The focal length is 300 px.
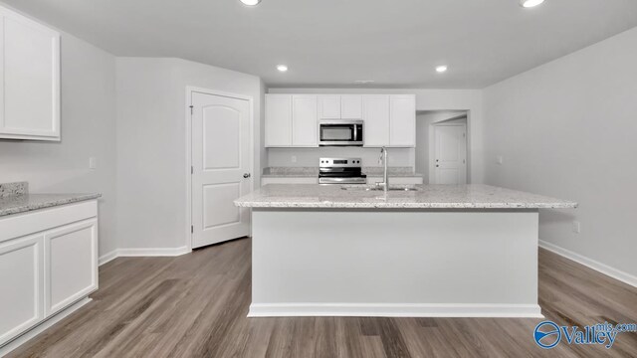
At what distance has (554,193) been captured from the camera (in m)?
3.63

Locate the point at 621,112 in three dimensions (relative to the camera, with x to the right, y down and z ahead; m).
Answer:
(2.89, -0.63, 2.86)

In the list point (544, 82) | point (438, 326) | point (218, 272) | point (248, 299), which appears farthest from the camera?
point (544, 82)

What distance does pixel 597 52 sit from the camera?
10.0 feet

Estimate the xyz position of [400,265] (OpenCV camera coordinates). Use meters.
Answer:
(0.60, 0.63, 2.20)

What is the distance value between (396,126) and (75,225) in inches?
163

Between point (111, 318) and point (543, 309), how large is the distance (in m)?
3.19

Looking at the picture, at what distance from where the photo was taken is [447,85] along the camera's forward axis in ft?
15.6

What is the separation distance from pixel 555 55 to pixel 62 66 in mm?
5166

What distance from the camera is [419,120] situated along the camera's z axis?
714 cm

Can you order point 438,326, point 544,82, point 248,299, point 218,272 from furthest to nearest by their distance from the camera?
point 544,82 → point 218,272 → point 248,299 → point 438,326

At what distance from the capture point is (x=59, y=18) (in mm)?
2568

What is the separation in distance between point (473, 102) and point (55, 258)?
18.5ft

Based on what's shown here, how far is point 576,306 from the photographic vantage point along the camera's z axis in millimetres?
2305

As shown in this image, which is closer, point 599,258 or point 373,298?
point 373,298

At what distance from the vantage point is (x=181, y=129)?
11.7 ft

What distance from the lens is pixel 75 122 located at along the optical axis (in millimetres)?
2945

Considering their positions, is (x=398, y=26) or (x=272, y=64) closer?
(x=398, y=26)

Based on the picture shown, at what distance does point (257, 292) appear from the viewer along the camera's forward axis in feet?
7.25

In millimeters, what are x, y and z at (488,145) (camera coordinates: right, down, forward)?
(2787, -548, 4914)

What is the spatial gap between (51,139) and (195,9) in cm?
150

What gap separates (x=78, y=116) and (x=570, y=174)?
5.30 metres

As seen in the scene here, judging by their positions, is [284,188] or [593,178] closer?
[284,188]
